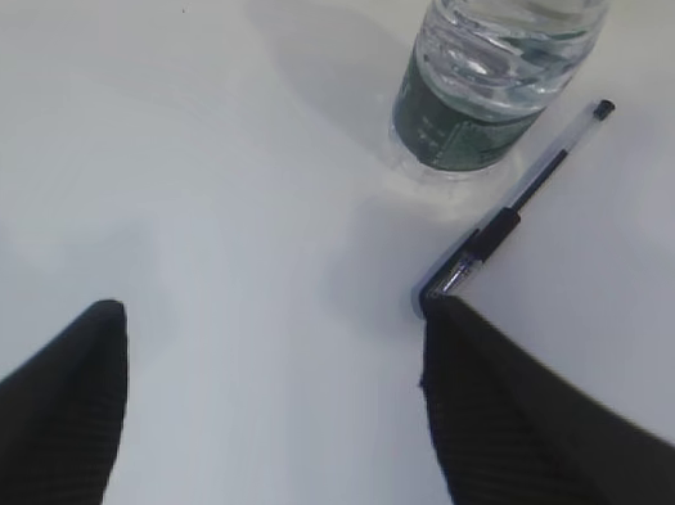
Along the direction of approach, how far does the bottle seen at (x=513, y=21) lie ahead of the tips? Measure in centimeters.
about 10.8 cm
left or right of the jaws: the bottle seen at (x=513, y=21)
right
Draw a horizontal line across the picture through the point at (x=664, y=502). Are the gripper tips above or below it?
above
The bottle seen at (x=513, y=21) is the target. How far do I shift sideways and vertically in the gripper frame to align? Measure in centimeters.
right 7.7 cm, then up 4.6 cm
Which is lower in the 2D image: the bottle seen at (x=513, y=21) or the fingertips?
the fingertips
